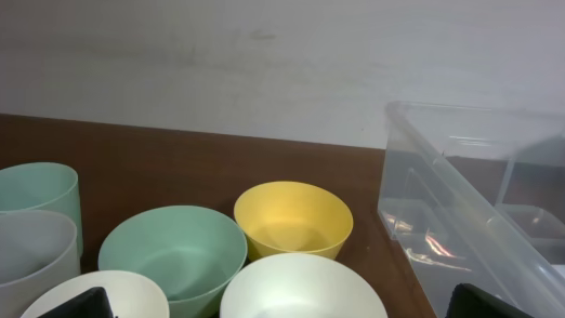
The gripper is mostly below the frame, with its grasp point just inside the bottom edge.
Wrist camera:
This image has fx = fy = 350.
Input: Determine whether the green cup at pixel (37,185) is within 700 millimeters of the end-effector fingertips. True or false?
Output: true
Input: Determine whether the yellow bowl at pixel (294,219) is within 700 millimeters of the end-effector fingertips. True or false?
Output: true
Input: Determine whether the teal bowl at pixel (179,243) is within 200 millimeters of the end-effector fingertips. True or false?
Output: false
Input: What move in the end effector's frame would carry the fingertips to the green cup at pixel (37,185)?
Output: left: 221 millimeters, then down: 69 millimeters, then forward: 206 millimeters
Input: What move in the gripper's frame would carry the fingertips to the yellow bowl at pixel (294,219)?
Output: right: 12 millimeters, then down: 148 millimeters, then forward: 277 millimeters
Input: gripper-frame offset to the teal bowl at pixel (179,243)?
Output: left: 104 millimeters, then down: 137 millimeters, then forward: 213 millimeters
